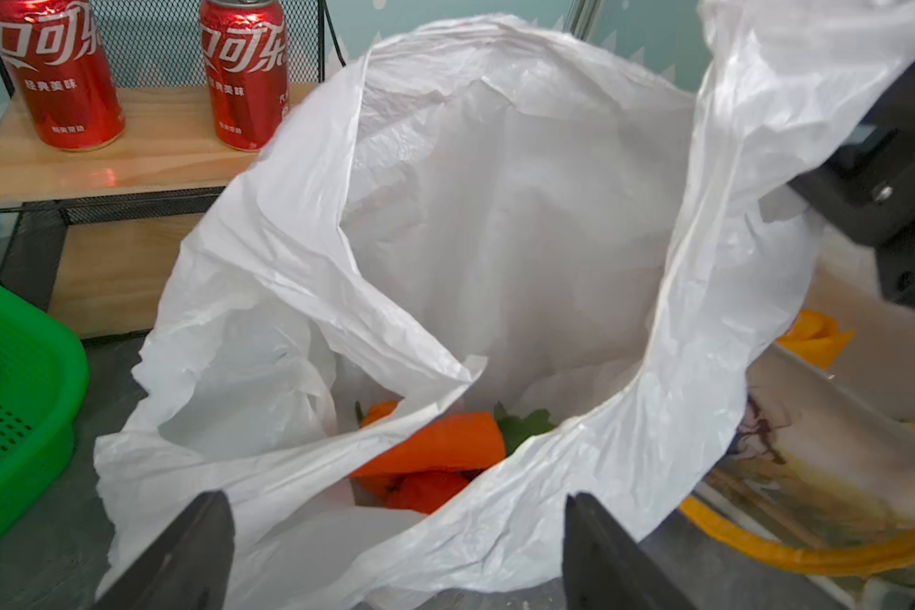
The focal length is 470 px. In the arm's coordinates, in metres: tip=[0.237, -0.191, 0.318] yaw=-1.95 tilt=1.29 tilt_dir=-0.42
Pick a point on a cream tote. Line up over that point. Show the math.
Cream tote: pixel (841, 467)
Spot straight below the gripper: below the picture
Error right in the picture ≈ 0.327 m
Error up in the picture ≈ 0.102 m
Picture right, in the arm's axes = (cos(yaw), sin(yaw)) = (cos(-1.95), sin(-1.95)) = (-0.370, -0.929)
Picture up, in the arm's axes = (-sin(yaw), cos(yaw)) = (0.929, -0.370)
Move = error right · picture right + error up · picture up = 0.327 · (-0.370, -0.929) + 0.102 · (0.929, -0.370) = (-0.026, -0.342) m
Target = tip + move = (0.237, -0.191) + (-0.026, -0.342) = (0.211, -0.533) m
Distance to move = √((-0.026)² + (-0.342)²) = 0.343 m
Lined up before moving (within 0.02 m)? 0.343 ≥ 0.02, so no
